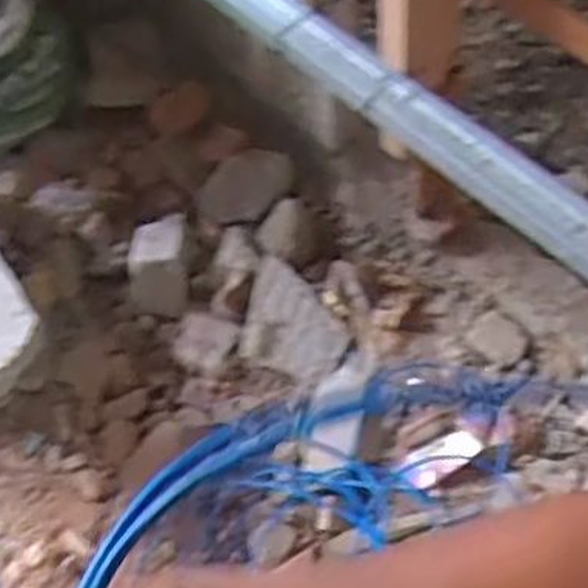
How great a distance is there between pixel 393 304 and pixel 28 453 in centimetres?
61.8

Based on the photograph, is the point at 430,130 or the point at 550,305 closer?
the point at 430,130

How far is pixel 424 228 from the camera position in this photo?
149.2 cm

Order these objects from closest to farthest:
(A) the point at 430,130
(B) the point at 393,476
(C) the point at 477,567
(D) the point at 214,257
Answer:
(C) the point at 477,567 → (A) the point at 430,130 → (B) the point at 393,476 → (D) the point at 214,257

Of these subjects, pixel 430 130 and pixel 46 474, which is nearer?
pixel 430 130

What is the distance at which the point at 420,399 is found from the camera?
1.42 m

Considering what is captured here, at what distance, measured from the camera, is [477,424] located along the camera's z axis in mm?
1391

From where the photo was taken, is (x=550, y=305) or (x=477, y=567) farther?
(x=550, y=305)

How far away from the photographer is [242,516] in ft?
4.45

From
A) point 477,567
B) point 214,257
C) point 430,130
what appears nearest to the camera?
point 477,567

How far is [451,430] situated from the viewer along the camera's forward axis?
1.40 m

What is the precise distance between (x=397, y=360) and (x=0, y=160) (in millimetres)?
770

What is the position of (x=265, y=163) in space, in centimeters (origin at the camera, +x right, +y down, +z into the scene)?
(-4.9, -22.2, 157.0)

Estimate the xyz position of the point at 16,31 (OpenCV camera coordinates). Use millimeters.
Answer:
(-430, -406, 1413)

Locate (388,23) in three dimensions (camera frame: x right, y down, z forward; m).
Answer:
(0.120, -0.344, 1.171)

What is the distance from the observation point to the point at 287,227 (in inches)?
60.14

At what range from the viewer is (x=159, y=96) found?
1686 millimetres

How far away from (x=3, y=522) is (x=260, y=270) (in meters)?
0.54

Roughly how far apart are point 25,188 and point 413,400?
29.55 inches

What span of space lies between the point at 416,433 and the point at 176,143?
629 mm

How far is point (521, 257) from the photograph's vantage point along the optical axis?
57.39 inches

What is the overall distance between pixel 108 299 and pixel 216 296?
0.20 meters

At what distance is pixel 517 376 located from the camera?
1.43m
